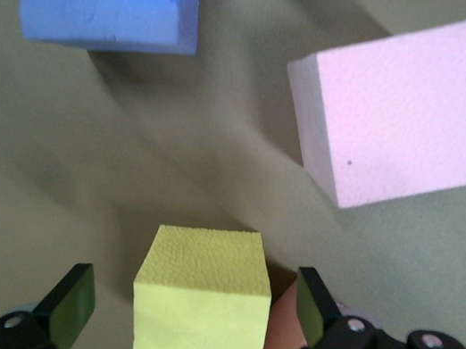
Which way in the image should the pebbly yellow block located at (x=202, y=290) be dragged so it ends up nearer the pale pink block located at (x=395, y=118), right or left? Return JSON.
Answer: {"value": "right"}
Would pushing the pebbly yellow block located at (x=202, y=290) to the left, as seen from the camera, move it toward the pale pink block located at (x=395, y=118)? Return JSON.
Answer: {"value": "no"}
